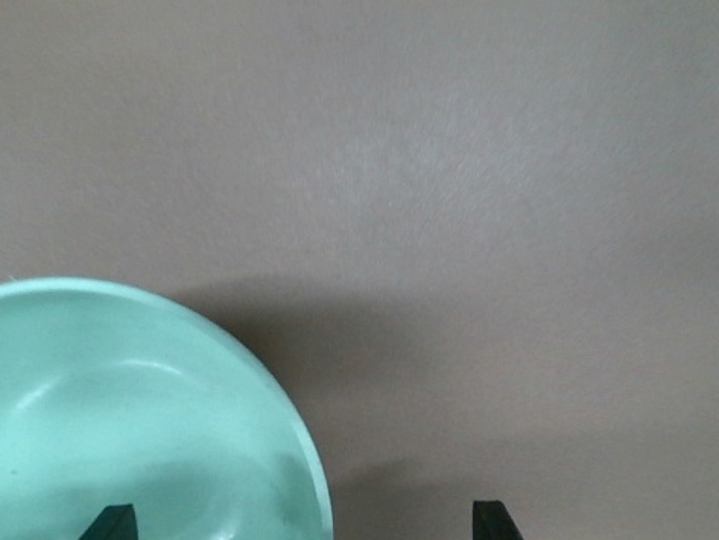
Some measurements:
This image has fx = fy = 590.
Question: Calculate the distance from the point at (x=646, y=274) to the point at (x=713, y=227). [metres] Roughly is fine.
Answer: 0.03 m.

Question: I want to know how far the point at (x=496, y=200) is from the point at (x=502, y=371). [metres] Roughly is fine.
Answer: 0.06 m.

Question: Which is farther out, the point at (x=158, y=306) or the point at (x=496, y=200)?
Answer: The point at (x=496, y=200).

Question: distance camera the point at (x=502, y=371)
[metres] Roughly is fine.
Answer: 0.20 m.

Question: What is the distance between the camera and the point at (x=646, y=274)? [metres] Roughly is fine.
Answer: 0.20 m.

